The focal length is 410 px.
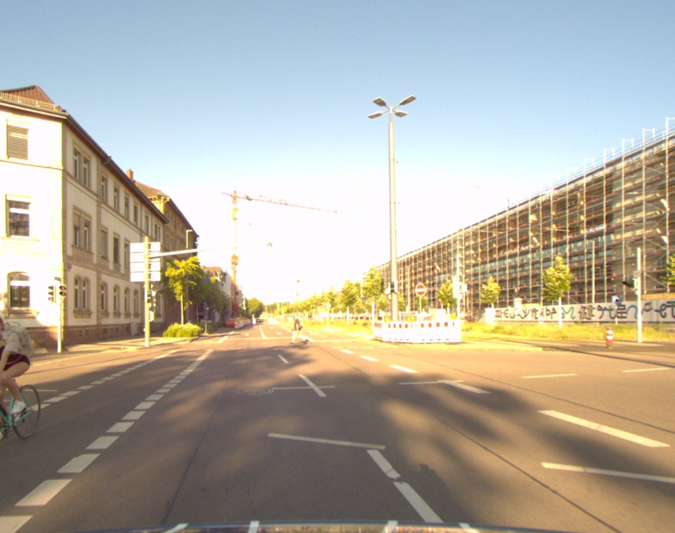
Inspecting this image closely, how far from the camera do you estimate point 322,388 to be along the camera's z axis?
29.2ft

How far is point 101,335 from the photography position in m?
23.3

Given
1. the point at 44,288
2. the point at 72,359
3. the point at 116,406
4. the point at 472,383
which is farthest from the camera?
the point at 44,288

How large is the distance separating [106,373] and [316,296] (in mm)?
53273

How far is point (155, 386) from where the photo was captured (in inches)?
344

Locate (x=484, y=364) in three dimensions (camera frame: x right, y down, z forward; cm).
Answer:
(416, 301, 1301)

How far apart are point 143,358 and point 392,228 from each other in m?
13.8

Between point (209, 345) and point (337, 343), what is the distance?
769cm

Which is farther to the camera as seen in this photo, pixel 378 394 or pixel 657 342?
pixel 657 342

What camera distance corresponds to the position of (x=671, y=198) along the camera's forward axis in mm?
56192

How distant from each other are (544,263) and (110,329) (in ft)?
220

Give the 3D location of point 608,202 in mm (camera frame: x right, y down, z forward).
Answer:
(33563, -7599, 62599)

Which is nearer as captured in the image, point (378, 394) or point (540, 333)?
point (378, 394)

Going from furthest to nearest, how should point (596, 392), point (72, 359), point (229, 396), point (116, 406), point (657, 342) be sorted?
1. point (657, 342)
2. point (72, 359)
3. point (596, 392)
4. point (229, 396)
5. point (116, 406)

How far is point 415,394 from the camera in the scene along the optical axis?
829 centimetres

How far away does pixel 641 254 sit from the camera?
55281 mm

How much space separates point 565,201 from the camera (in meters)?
75.8

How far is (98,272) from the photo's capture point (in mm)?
23395

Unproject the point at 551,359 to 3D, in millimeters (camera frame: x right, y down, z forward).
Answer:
(6752, 3149, 14837)

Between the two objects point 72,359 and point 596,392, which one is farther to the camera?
point 72,359

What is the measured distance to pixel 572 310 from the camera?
185 feet

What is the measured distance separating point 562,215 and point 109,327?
66.5m

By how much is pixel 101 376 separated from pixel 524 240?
89.7 m
